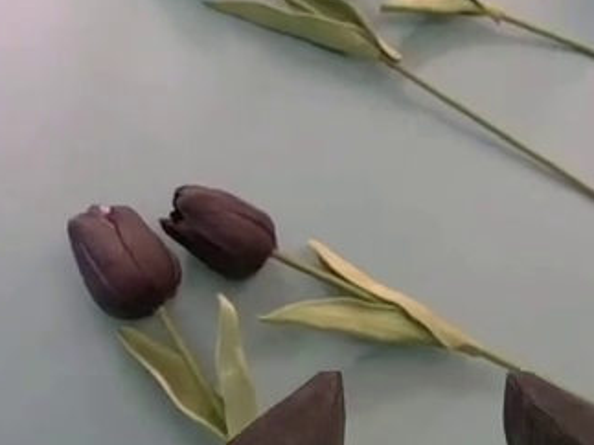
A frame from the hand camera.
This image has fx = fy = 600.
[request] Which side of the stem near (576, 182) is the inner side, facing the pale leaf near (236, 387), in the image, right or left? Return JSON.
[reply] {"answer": "left"}
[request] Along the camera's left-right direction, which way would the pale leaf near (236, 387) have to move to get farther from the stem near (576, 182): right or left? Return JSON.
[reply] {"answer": "left"}
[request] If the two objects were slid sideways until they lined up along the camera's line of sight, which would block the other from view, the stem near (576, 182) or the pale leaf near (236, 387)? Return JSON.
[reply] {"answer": "the pale leaf"}
